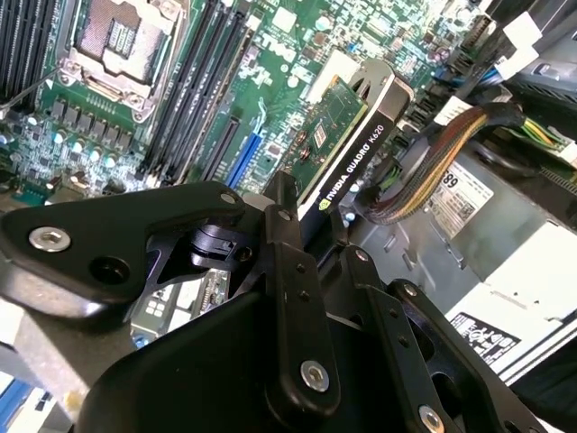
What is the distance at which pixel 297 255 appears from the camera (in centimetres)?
9.7

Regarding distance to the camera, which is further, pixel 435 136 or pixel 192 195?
pixel 435 136

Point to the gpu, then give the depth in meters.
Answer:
[347,135], 0.120 meters

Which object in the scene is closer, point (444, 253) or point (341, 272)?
point (341, 272)

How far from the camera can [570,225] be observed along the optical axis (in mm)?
216

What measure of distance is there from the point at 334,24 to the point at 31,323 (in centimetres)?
26.0

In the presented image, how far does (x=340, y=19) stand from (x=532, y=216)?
18.0cm

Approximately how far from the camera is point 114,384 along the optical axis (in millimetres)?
54

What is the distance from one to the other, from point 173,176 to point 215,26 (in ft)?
0.397

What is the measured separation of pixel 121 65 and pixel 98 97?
33mm

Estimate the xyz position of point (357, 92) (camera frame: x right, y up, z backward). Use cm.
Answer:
(2.6, 4.7, -13.4)

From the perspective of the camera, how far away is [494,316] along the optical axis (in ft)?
0.659

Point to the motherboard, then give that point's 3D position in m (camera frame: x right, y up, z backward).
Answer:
[270, 54], at (-0.013, 0.119, -0.261)

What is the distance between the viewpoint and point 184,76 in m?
0.264

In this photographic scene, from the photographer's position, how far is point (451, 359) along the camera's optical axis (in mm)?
95

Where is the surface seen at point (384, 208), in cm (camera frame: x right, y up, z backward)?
(6.6, 0.5, -24.1)

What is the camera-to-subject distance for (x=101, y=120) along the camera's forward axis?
0.278 meters

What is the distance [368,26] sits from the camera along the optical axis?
0.840 ft

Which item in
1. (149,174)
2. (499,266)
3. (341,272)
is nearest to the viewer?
(341,272)
